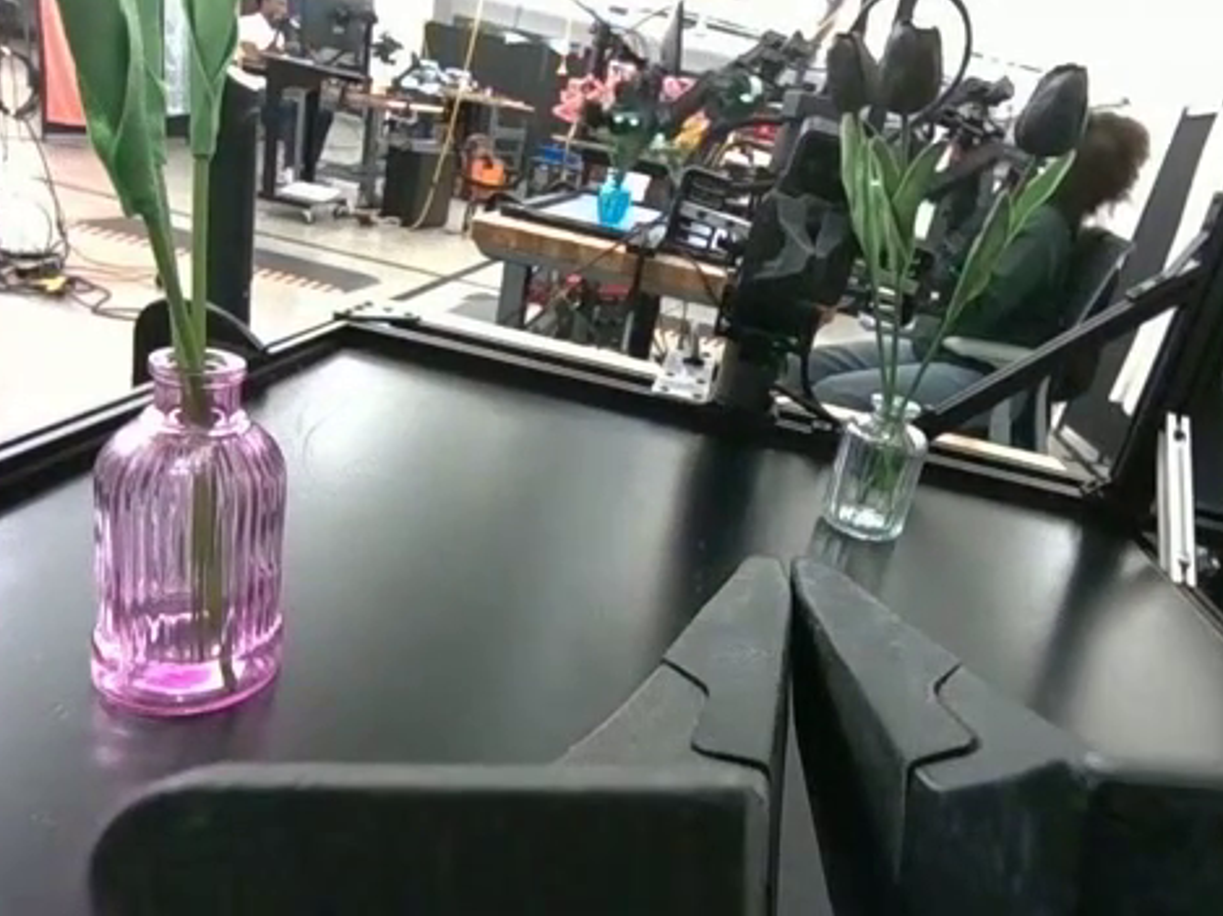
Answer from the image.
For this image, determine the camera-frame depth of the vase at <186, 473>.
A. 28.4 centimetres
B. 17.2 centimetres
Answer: A
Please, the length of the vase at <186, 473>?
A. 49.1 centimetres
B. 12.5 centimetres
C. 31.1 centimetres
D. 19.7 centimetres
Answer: B
